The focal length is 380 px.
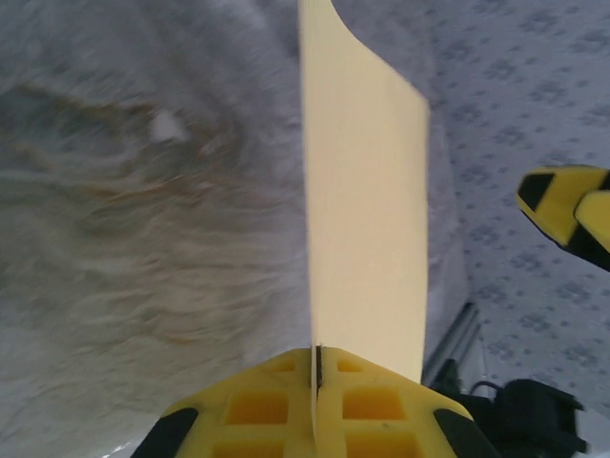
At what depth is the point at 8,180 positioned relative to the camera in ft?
0.47

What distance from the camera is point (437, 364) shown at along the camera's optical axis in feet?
1.71

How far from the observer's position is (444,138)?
66.8cm

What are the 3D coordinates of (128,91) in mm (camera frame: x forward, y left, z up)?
(185, 91, 69)

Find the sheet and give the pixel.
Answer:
[367,210]

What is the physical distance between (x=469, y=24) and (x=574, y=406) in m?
0.62

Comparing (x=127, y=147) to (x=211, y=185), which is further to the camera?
(x=211, y=185)

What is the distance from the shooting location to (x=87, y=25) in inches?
6.75

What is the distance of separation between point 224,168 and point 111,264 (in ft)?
0.30

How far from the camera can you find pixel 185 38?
0.712ft

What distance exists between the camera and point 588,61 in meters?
0.58

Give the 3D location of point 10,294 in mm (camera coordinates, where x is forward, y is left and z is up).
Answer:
(139, 112, -24)

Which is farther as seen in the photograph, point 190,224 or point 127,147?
point 190,224

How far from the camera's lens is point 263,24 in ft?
0.91

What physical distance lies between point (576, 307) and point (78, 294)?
2.438ft

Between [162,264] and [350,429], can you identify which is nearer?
[350,429]

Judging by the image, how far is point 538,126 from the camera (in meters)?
0.62

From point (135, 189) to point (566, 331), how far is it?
741mm
